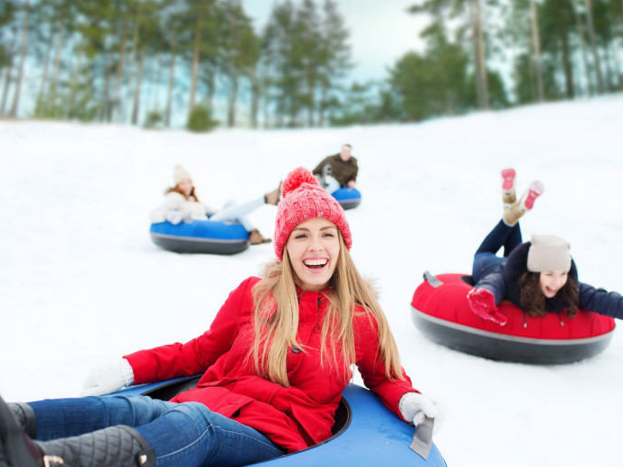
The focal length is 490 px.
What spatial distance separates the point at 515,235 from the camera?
3977 millimetres

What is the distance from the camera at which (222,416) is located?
4.67ft

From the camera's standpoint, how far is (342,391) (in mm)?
1793

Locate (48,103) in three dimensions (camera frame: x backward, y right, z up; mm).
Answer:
(-17585, -9360, 4630)

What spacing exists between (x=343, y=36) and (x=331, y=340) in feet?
102

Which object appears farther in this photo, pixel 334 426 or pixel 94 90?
pixel 94 90

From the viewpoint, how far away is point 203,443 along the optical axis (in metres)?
1.31

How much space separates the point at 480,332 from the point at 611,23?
2808cm

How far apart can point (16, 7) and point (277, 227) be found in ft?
87.2

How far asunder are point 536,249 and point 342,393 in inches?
65.4

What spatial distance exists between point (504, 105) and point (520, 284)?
102 ft

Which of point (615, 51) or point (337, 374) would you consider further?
point (615, 51)

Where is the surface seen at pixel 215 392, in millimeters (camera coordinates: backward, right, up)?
(-1667, -327, -542)

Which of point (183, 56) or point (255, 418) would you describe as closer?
point (255, 418)

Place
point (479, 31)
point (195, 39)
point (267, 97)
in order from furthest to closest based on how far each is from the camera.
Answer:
point (267, 97), point (195, 39), point (479, 31)

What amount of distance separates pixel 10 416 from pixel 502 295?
2729 mm

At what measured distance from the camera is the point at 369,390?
1.91 meters

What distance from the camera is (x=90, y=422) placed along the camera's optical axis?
4.26 ft

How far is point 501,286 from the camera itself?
303 centimetres

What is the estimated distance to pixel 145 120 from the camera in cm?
2057

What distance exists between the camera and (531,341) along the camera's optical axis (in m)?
2.97

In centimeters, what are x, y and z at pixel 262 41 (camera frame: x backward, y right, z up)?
(-2908, -293, 1138)

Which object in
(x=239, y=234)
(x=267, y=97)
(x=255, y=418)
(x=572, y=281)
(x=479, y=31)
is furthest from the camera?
(x=267, y=97)
